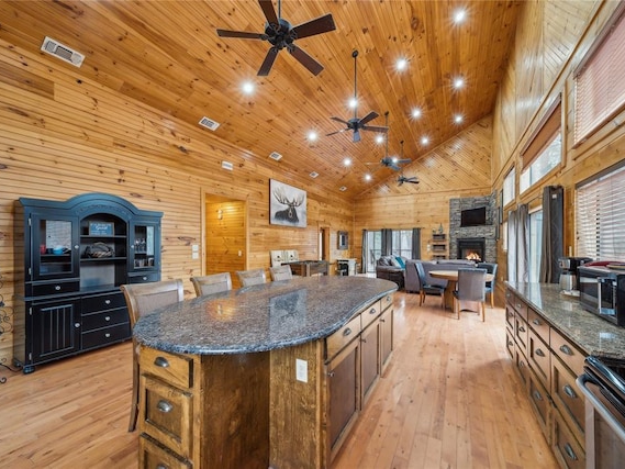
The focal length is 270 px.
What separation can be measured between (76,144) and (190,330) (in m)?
3.63

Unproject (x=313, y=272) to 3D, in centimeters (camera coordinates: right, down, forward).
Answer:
(6, 109, 759)

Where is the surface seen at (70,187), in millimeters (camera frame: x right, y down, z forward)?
(-3016, -591, 3548)

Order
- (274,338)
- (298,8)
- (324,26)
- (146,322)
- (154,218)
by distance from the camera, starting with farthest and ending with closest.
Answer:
(154,218) → (298,8) → (324,26) → (146,322) → (274,338)

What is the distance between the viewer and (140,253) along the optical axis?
13.4 ft

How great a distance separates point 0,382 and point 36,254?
1.25 metres

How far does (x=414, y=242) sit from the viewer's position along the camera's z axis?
10039mm

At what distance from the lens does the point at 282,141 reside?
6.10 m

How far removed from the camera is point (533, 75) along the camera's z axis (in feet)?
13.1

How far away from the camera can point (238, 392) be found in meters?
1.42

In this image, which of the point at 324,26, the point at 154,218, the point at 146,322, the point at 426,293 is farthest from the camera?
the point at 426,293

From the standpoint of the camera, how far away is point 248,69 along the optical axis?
406 centimetres

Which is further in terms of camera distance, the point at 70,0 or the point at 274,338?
the point at 70,0

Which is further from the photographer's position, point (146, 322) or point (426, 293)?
point (426, 293)

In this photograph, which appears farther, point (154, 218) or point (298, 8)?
point (154, 218)

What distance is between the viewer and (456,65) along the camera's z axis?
5.47 m

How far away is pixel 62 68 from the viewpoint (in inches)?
133

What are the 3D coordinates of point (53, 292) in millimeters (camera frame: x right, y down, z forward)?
(-2853, 647, 3137)

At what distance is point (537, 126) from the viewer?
12.2 feet

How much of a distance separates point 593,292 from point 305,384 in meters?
1.99

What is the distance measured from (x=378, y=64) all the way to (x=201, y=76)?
2992 mm

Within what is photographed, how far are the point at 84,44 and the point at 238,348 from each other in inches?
160

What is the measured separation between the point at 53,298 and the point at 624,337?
477 cm
